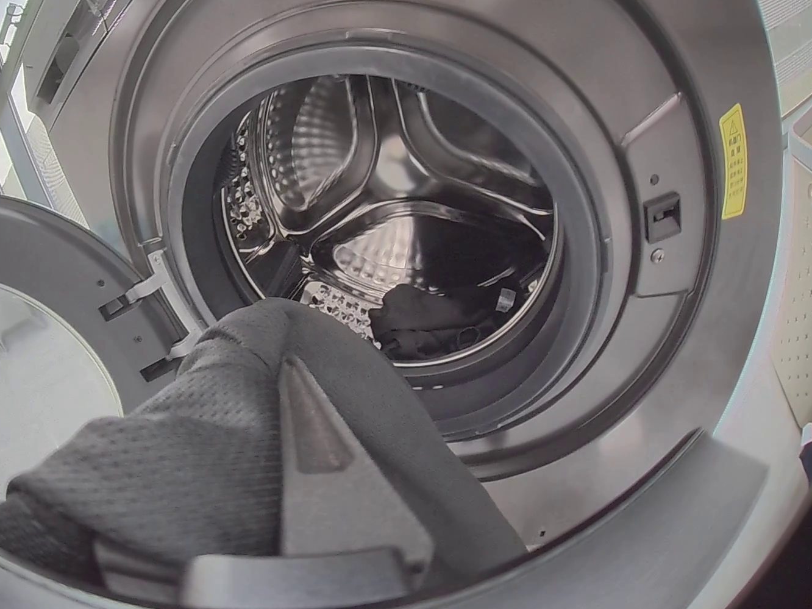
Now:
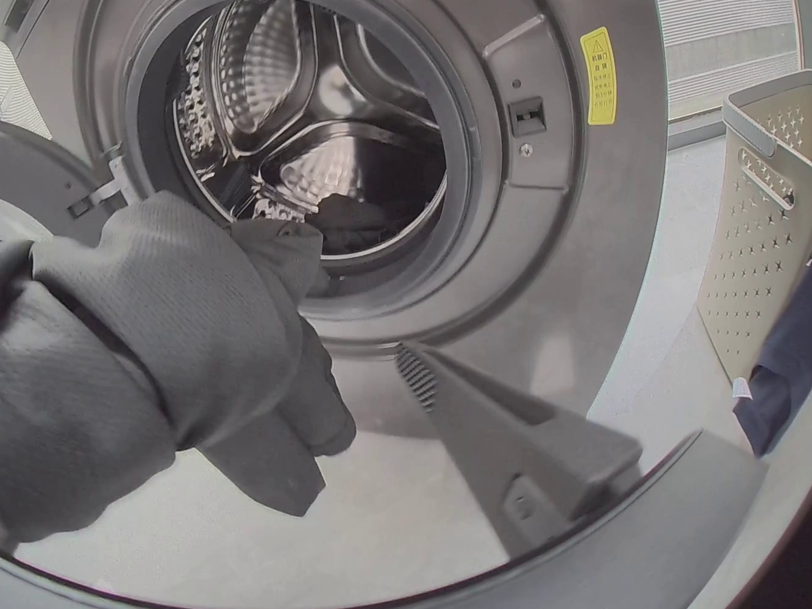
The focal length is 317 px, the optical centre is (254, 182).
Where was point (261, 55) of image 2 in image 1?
[309, 125]
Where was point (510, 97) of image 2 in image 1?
[647, 195]
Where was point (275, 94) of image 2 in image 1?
[326, 167]
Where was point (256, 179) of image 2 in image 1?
[307, 260]
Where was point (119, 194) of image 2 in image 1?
[160, 292]
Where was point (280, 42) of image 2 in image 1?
[329, 110]
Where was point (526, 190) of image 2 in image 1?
[651, 299]
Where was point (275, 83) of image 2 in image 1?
[324, 155]
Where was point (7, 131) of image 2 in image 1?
[35, 217]
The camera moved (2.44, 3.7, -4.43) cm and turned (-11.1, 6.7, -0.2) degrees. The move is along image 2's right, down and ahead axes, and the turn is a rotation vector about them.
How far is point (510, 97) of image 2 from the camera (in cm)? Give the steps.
Match in image 1: (647, 195)
Lens distortion: too large to triangulate
Estimated depth ≈ 15.4 cm
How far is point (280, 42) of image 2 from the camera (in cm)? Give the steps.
Match in image 1: (329, 110)
Lens distortion: too large to triangulate
Estimated depth ≈ 49.6 cm
